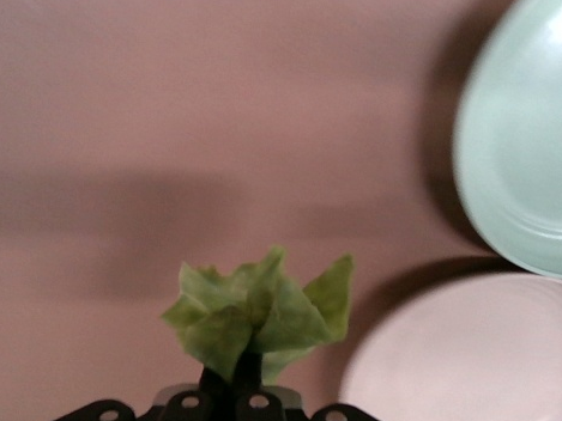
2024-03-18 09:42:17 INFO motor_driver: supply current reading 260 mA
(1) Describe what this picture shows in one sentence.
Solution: A black gripper holds a piece of green lettuce above a pinkish surface, with a pale green plate and a whitish plate at the right.
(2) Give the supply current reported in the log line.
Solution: 260 mA
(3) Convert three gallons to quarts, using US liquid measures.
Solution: Three US gallons is 12 quarts.
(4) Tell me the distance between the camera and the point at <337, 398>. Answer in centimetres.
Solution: Roughly 35.3 cm from the viewpoint.
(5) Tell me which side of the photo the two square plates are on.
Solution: The right side, but they're round.
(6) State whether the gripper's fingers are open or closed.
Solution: The gripper is closed on something leafy.
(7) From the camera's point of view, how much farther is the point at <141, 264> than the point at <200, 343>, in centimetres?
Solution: It's 15.7 cm farther away.
